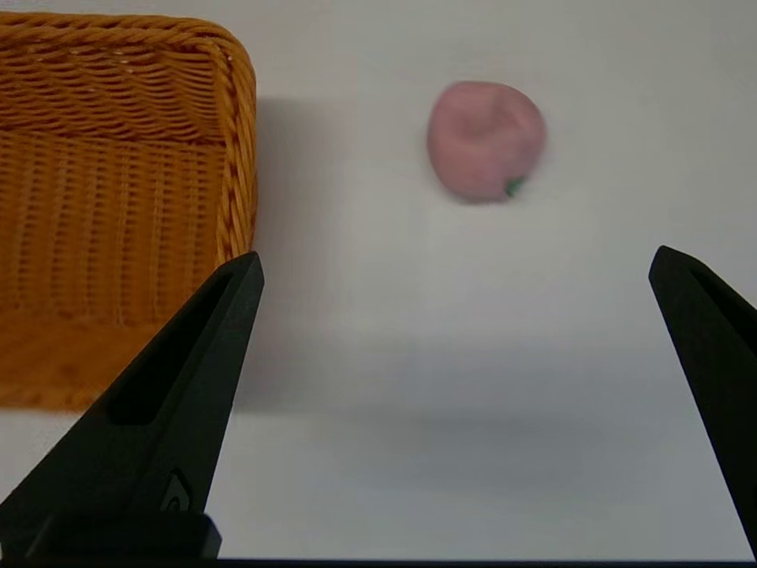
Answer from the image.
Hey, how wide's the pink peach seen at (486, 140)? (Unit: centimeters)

Roughly 6.7 cm.

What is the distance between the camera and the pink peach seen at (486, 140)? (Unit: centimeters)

Close to 27.8 cm.

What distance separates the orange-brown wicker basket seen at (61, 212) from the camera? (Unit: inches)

Maybe 12.9 in.

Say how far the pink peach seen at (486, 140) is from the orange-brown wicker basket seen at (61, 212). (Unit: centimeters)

roughly 27.4 cm

